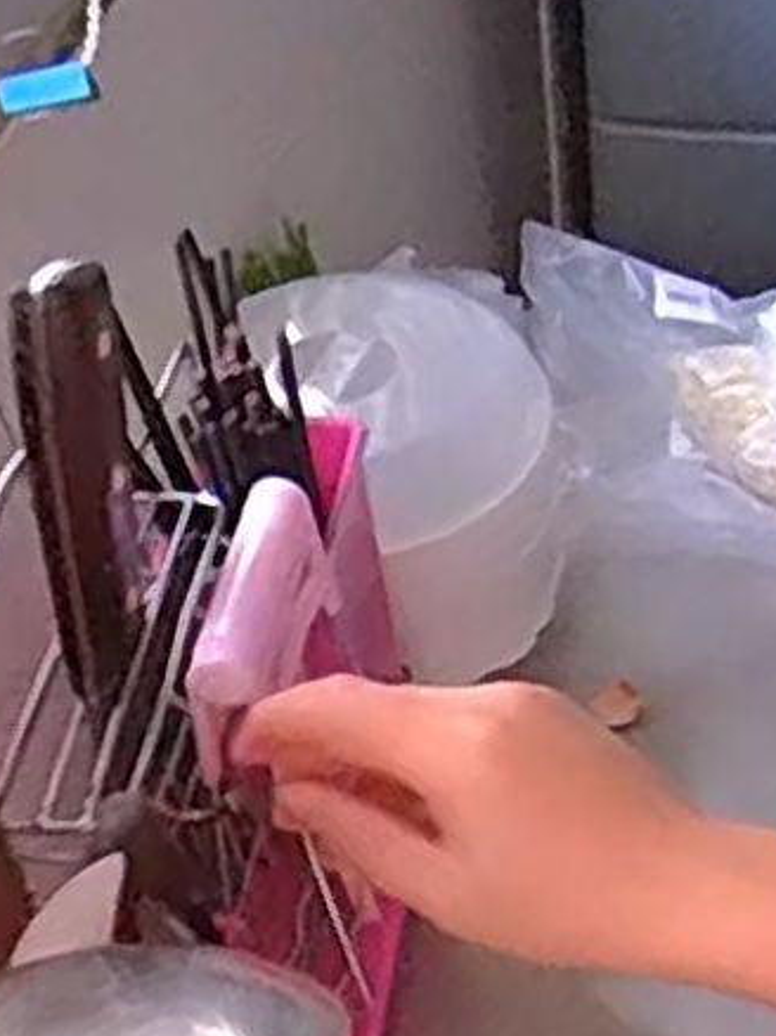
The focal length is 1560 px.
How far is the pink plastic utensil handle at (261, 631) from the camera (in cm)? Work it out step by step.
Opposite edges: (305, 496), (209, 786)
Actual span ≈ 9.3 cm
Apparent span = √((305 - 209)² + (786 - 496)²) = 305 px
Depth = focal length × actual span / apparent span = 1560 × 9.3 / 305 = 47.6 cm
